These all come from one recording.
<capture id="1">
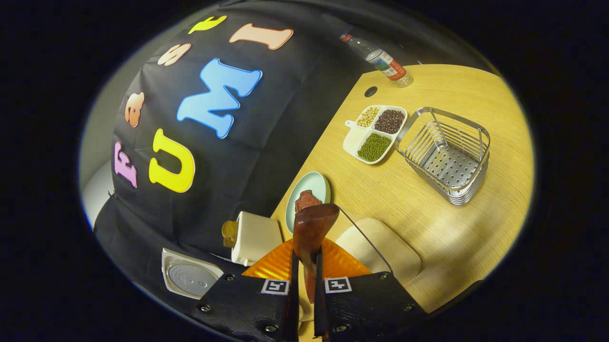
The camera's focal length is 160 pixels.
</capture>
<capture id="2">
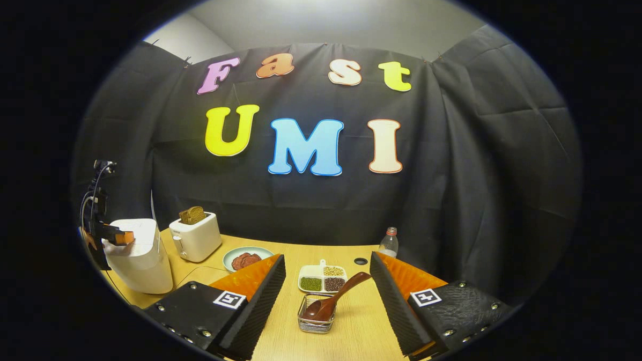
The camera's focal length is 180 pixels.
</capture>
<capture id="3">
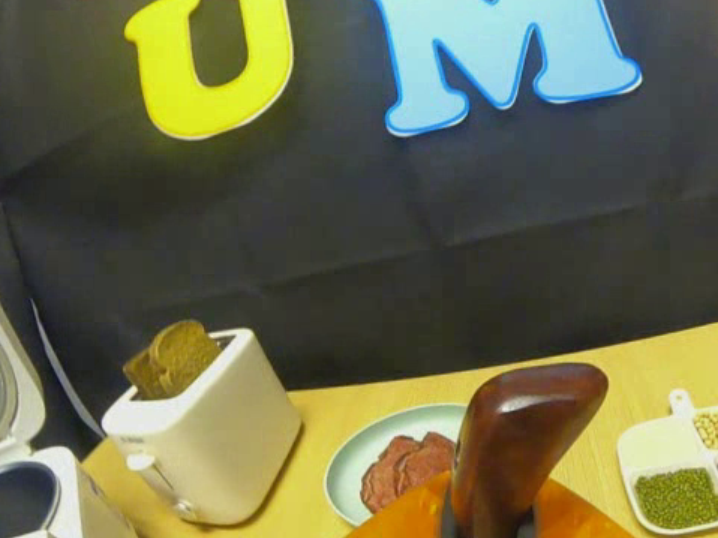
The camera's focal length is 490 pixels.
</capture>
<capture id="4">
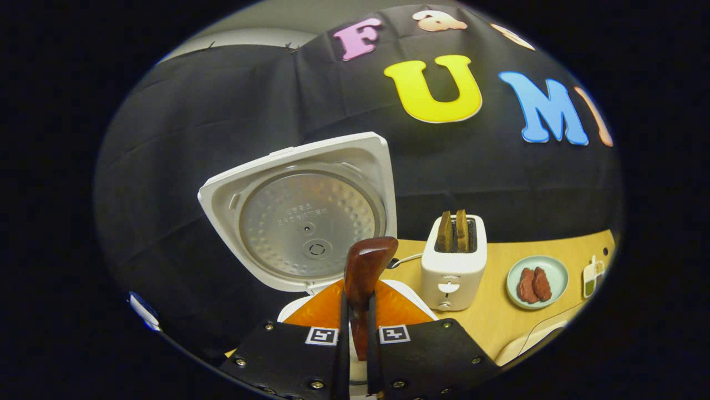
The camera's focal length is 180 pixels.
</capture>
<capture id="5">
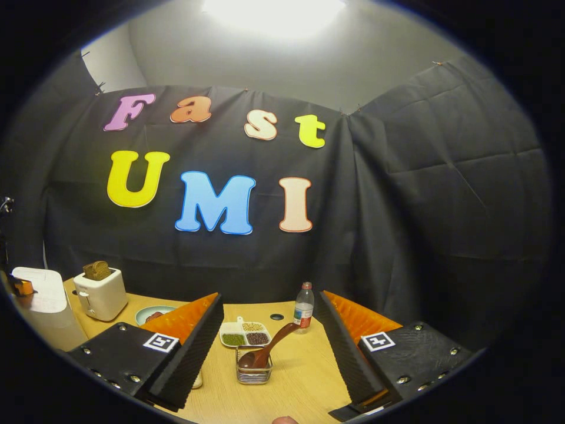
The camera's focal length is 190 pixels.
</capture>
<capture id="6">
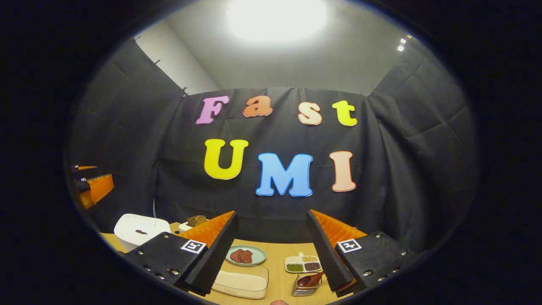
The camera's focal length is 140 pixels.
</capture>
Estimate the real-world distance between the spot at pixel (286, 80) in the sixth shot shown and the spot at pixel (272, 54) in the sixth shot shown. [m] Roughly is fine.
0.70 meters
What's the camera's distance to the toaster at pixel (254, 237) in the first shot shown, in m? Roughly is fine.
0.41 meters
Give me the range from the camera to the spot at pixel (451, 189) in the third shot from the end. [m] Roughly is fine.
0.55 meters
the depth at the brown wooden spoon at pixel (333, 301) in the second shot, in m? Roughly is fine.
0.27 meters
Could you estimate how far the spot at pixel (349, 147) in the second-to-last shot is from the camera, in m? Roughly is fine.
1.11 meters
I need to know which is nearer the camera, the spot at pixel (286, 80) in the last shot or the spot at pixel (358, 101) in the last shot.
the spot at pixel (358, 101) in the last shot
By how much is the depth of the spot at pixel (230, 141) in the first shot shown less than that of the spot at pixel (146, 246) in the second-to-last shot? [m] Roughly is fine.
0.10 meters
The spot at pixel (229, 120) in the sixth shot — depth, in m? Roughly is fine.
1.00 meters
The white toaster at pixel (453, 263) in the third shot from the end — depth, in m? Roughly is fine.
0.25 meters
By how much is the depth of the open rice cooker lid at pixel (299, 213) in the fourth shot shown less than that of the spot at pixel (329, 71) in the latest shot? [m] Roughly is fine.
1.63 meters
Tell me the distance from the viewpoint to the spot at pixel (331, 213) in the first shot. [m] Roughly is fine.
0.09 meters
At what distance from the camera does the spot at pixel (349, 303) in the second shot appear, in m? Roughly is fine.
0.36 meters
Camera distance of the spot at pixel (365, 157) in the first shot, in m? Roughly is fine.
0.33 meters
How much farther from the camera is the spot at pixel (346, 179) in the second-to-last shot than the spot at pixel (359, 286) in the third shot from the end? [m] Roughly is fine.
0.94 meters
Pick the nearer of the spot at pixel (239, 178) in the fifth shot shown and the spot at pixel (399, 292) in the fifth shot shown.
the spot at pixel (399, 292) in the fifth shot shown
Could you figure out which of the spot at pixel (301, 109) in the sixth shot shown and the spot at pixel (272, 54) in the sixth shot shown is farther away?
the spot at pixel (272, 54) in the sixth shot shown
